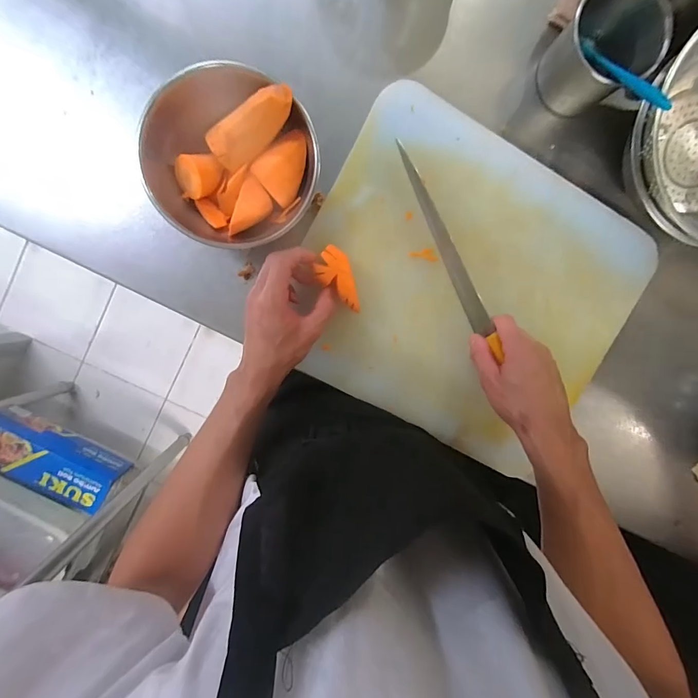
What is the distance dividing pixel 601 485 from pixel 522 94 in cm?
59.4

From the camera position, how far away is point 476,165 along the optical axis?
412 mm

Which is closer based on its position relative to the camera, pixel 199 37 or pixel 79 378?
pixel 199 37

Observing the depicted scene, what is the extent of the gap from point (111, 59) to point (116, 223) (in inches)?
6.91

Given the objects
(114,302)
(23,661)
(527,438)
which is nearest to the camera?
(23,661)

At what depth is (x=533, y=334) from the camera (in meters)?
0.436

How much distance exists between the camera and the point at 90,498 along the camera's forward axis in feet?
3.116

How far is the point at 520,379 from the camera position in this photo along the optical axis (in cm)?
35.5

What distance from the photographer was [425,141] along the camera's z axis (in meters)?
0.407

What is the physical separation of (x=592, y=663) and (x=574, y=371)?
0.316 metres

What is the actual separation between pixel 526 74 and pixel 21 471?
4.318ft

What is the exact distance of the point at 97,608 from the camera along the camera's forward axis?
0.254 metres

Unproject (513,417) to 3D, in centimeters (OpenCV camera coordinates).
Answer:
(16.0, 6.7, 35.6)

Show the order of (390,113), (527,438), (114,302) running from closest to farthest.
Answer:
(527,438) < (390,113) < (114,302)

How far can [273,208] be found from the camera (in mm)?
405

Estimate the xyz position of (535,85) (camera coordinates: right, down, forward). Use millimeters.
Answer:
(231, -326, 452)

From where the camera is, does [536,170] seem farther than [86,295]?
No

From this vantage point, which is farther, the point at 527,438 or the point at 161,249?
the point at 161,249

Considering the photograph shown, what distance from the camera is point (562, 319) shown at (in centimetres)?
44.1

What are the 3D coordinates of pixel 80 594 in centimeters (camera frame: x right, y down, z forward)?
(-18.9, 17.3, 25.7)

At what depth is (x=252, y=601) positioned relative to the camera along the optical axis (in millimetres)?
182

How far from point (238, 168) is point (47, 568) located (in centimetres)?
79.9

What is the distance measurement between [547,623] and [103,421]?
1487mm
